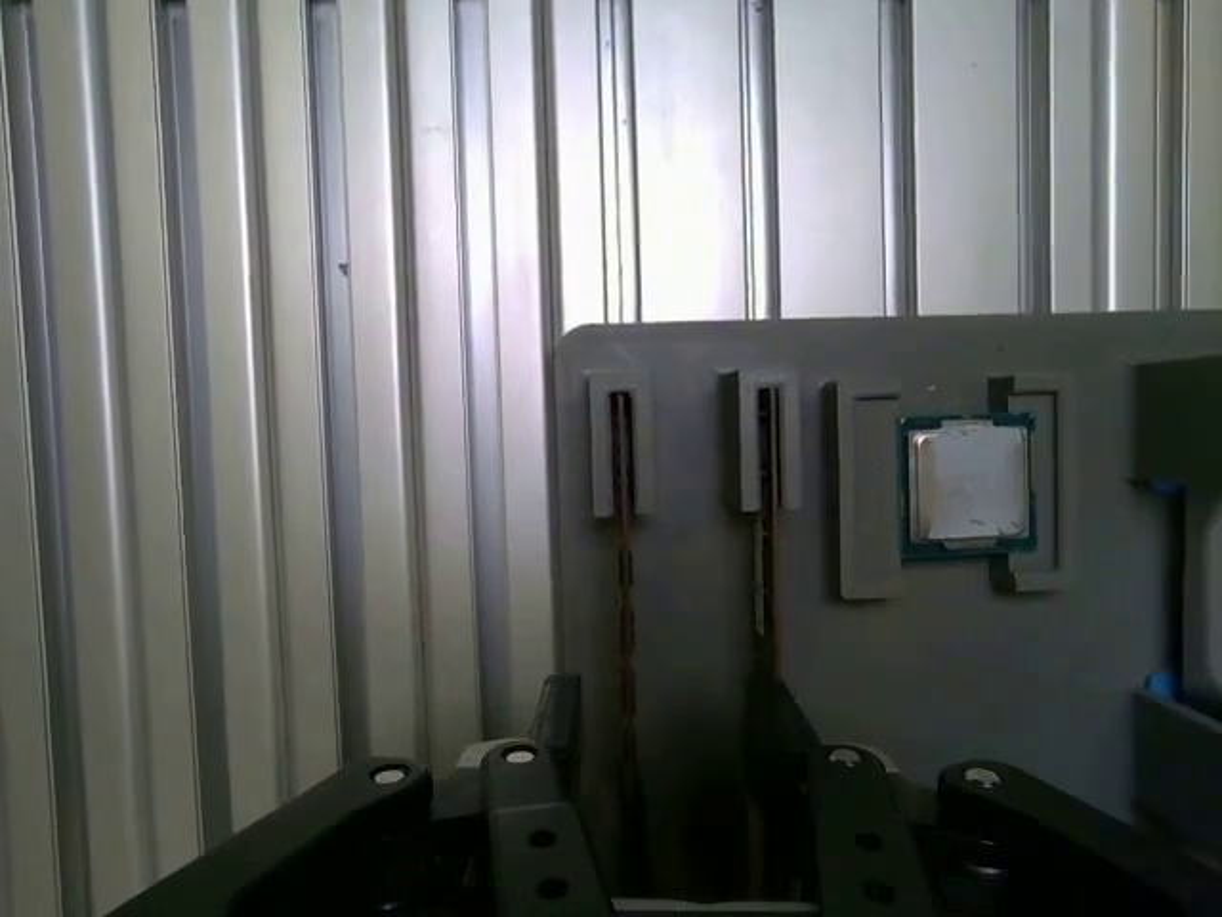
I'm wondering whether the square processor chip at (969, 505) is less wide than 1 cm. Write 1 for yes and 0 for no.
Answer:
0
